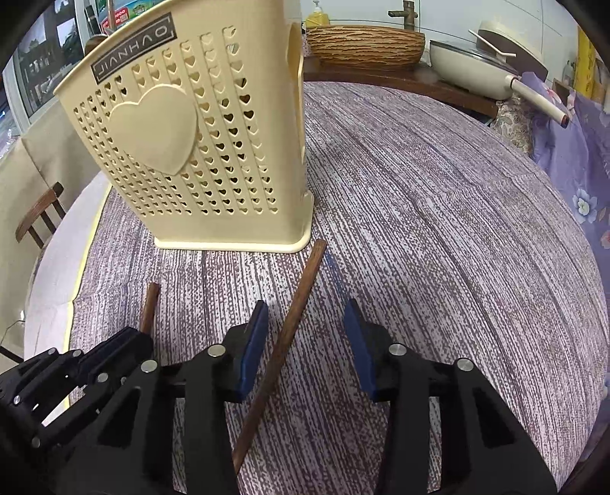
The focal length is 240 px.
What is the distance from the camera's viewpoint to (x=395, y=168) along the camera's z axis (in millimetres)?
200

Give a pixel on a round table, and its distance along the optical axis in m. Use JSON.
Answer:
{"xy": [439, 183], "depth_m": 0.185}

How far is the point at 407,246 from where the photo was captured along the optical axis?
149mm

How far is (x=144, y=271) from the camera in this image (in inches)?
6.09

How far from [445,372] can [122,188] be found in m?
0.20

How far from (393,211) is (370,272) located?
0.06 metres

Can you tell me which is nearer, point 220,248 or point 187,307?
point 187,307

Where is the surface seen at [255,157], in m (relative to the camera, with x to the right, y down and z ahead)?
(-0.022, -0.039, 0.098)

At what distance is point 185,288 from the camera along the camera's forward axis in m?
0.14

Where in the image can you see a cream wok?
(469,72)

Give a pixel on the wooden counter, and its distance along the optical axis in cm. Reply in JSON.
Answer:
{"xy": [400, 82], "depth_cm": 44.4}

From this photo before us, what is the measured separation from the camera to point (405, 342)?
11.1cm

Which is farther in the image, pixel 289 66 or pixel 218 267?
pixel 218 267

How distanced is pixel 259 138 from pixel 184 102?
0.119ft

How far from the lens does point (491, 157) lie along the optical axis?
0.700 ft

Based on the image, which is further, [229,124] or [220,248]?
[220,248]

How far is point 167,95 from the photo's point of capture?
0.07 meters

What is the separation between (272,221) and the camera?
0.13m

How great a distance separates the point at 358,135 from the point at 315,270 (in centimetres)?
18.2

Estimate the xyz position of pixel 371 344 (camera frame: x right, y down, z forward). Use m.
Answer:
(0.024, 0.036, 0.079)
